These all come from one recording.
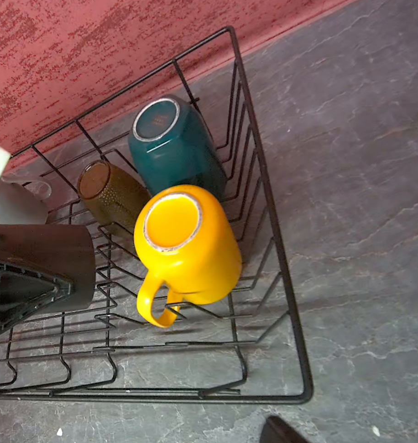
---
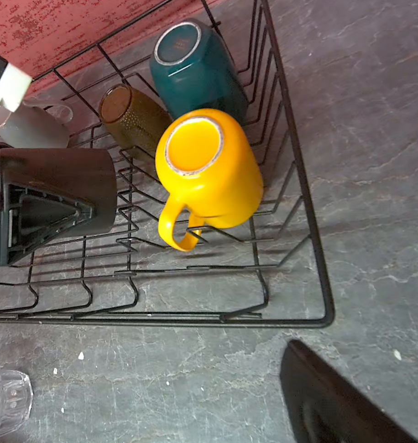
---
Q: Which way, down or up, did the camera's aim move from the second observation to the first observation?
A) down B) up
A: B) up
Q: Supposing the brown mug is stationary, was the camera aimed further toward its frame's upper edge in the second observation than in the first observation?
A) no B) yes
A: A) no
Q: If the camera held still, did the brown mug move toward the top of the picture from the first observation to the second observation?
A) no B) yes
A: B) yes
